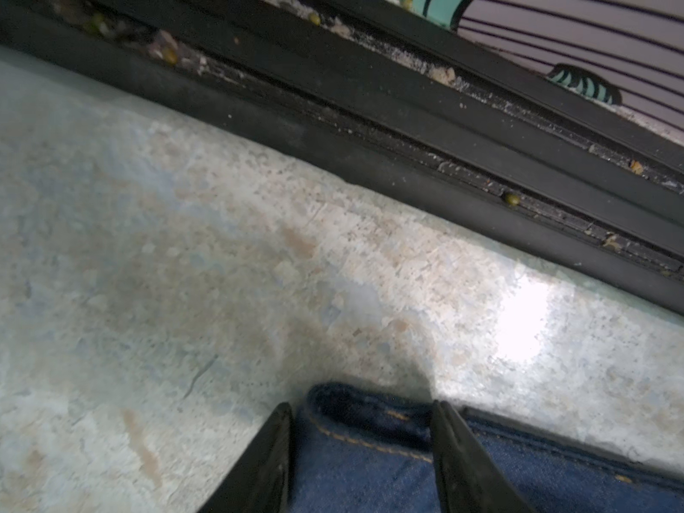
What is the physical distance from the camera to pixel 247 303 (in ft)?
0.304

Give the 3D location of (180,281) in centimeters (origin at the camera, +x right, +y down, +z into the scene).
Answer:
(-5.0, 0.7, 9.2)

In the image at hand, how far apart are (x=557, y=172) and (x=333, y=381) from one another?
0.102 meters

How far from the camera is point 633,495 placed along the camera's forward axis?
0.337 ft

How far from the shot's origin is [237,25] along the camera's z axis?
0.090 metres

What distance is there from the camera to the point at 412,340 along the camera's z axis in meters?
0.095

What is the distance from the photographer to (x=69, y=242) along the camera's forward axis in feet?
0.295

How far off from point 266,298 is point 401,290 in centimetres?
4.3

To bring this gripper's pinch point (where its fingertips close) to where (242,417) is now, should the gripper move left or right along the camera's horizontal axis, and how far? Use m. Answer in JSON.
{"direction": "left", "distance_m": 0.039}

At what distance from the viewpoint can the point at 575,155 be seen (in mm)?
97

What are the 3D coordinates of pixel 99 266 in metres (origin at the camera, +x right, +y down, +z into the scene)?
(-0.074, 0.003, 0.091)

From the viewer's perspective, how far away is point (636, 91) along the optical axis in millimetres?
94

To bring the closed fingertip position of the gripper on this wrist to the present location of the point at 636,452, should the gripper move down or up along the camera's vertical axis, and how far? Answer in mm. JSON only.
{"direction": "down", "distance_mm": 19}

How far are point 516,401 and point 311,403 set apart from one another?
0.072 meters

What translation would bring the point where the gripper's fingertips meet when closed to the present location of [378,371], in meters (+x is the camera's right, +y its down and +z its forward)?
(0.008, -0.014, 0.001)

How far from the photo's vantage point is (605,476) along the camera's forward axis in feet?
0.332

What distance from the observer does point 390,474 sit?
99 mm

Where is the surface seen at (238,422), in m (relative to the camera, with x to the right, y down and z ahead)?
(-0.035, 0.053, 0.100)

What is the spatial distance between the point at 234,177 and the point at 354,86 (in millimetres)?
47

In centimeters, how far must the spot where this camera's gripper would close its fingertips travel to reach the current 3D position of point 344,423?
0.6

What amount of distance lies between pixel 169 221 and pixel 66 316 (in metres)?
0.045

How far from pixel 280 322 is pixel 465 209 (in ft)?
0.234
